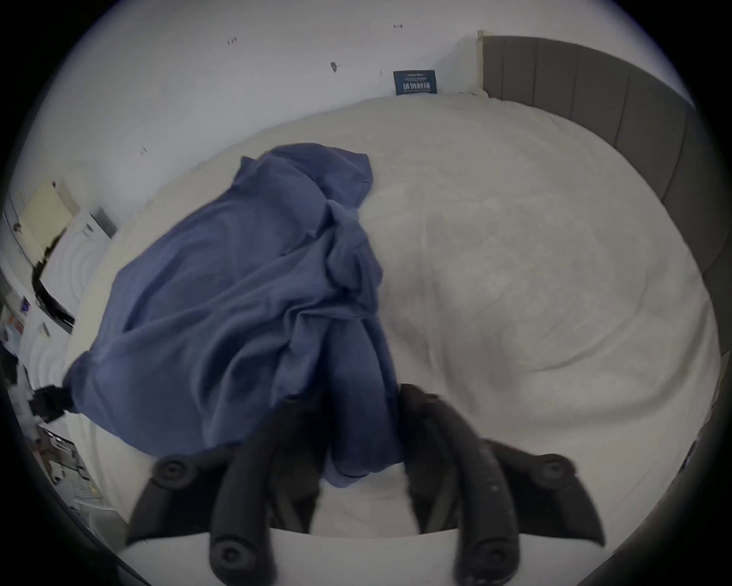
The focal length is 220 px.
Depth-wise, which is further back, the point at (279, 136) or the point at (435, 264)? That's the point at (279, 136).
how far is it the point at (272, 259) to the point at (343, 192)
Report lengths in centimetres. Roughly 9.1 cm.
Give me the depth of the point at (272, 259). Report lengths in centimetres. Approximately 17.1 cm.
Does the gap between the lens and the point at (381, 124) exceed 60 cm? No
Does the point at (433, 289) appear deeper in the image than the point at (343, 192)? No
